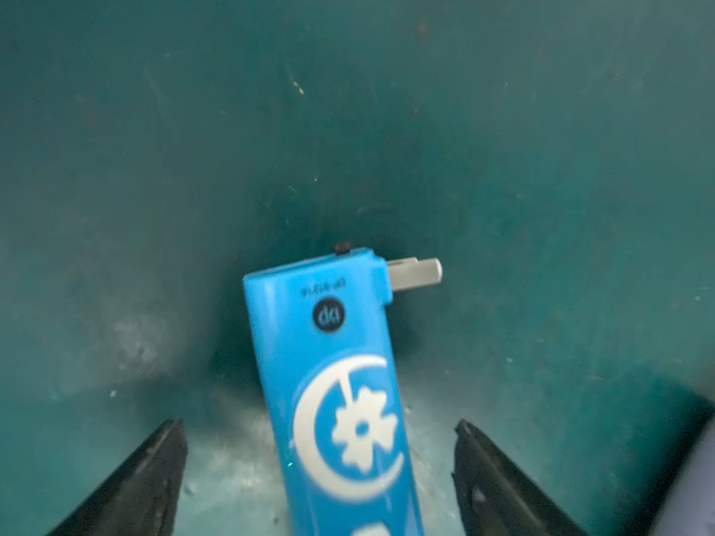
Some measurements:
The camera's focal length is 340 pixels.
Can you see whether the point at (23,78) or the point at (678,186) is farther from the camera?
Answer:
The point at (678,186)
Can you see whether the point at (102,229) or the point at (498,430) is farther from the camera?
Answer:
The point at (498,430)
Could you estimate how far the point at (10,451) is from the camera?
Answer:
~95 mm
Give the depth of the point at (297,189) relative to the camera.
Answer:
~103 mm
